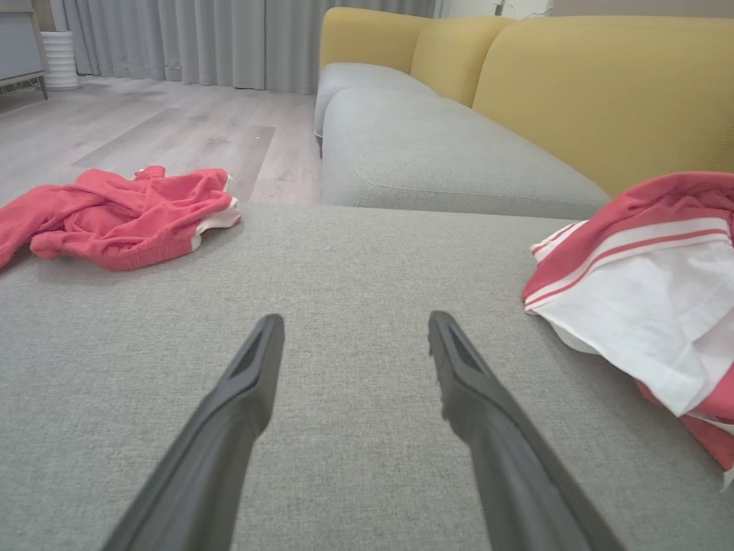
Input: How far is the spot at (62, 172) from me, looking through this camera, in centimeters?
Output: 137.2 centimeters
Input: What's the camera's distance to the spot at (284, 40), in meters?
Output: 3.320 meters
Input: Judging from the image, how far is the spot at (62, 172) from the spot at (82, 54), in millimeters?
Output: 2684 millimeters
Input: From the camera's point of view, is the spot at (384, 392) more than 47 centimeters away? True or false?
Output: False
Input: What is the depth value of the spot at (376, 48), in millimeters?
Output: 2615 millimeters
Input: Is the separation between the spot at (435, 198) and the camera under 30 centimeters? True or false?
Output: False
